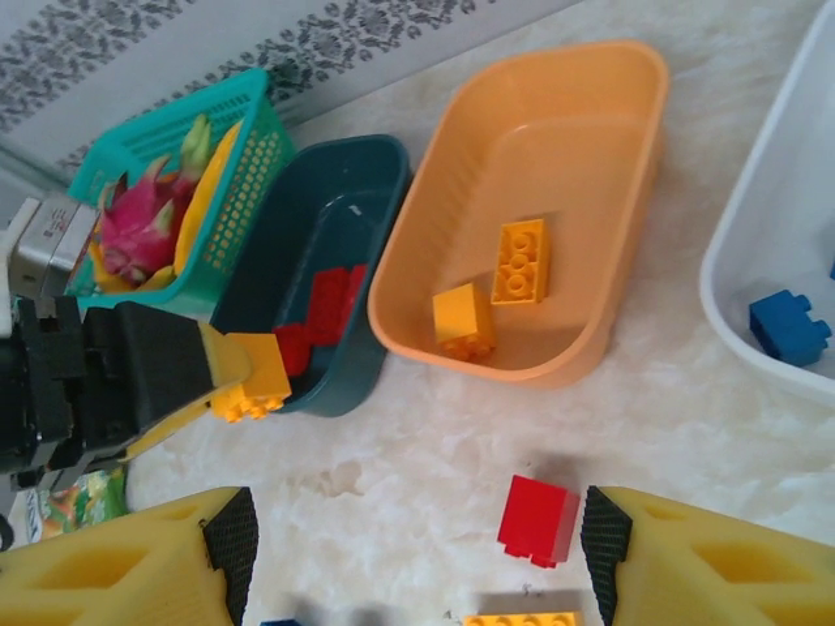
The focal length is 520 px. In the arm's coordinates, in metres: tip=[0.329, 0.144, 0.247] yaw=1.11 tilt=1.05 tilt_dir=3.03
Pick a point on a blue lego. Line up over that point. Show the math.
Blue lego: pixel (780, 325)
Spot straight below the gripper: (649, 567)
Error right in the picture ≈ 0.090 m
Error up in the picture ≈ 0.105 m
Picture right, in the arm's axes = (cos(yaw), sin(yaw)) = (cos(1.11), sin(1.11)) = (0.445, 0.896)
Picture up, in the arm's axes = (-sin(yaw), cos(yaw)) = (-0.896, 0.445)
Move = error right × picture right + error up × picture up = 0.090 × (0.445, 0.896) + 0.105 × (-0.896, 0.445) = (-0.054, 0.127) m
New position = tip + move = (0.329, 0.144) + (-0.054, 0.127) = (0.275, 0.271) m
Length of the move = √((-0.054)² + 0.127²) = 0.138 m
Lined up to begin with (within 0.02 m)? 0.138 ≥ 0.02, so no
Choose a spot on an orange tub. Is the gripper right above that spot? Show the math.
Orange tub: pixel (549, 137)
Spot straight below the gripper: (649, 567)
Error right in the picture ≈ -0.007 m
Error up in the picture ≈ 0.316 m
Picture right, in the arm's axes = (cos(yaw), sin(yaw)) = (cos(1.11), sin(1.11)) = (0.445, 0.896)
Picture up, in the arm's axes = (-sin(yaw), cos(yaw)) = (-0.896, 0.445)
Move = error right × picture right + error up × picture up = -0.007 × (0.445, 0.896) + 0.316 × (-0.896, 0.445) = (-0.286, 0.134) m
New position = tip + move = (0.329, 0.144) + (-0.286, 0.134) = (0.043, 0.278) m
Length of the move = √((-0.286)² + 0.134²) = 0.316 m
Lined up (within 0.02 m)? 0.316 ≥ 0.02, so no
